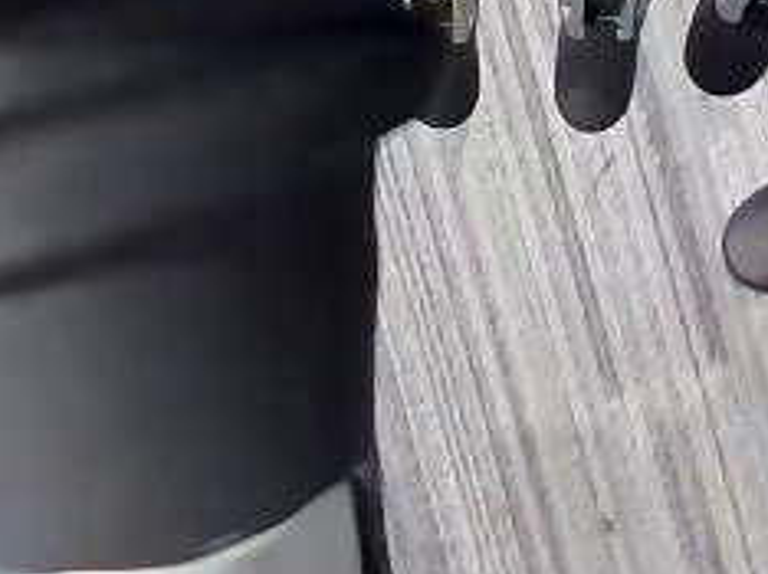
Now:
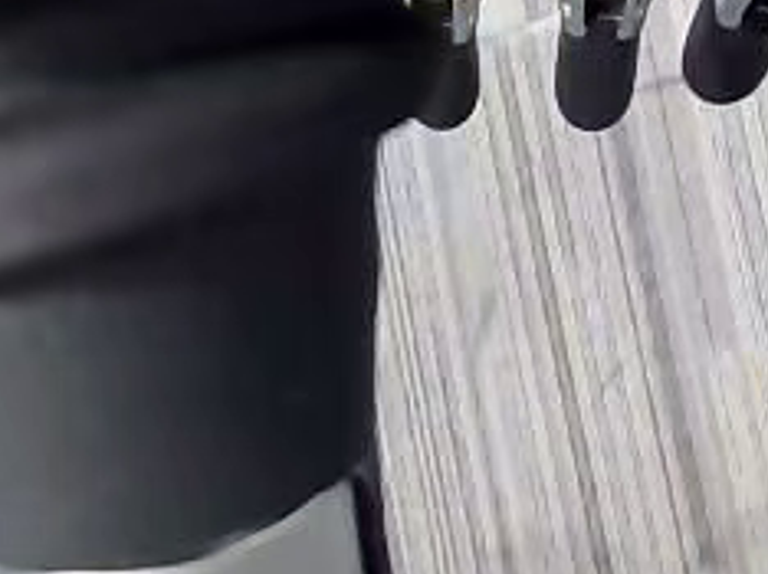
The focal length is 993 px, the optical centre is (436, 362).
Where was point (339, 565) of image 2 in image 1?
on the gripper
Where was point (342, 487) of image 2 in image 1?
on the gripper
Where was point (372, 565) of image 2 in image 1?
on the gripper
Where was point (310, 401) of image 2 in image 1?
on the gripper
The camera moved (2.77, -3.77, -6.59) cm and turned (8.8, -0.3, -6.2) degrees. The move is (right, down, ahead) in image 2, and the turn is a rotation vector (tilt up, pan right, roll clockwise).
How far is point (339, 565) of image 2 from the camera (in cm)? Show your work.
Match in image 1: it moves with the camera, so can't triangulate
Depth by eye ≈ 6.5 cm
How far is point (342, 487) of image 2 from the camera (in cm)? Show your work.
Match in image 1: it moves with the camera, so can't triangulate
Depth by eye ≈ 6.3 cm
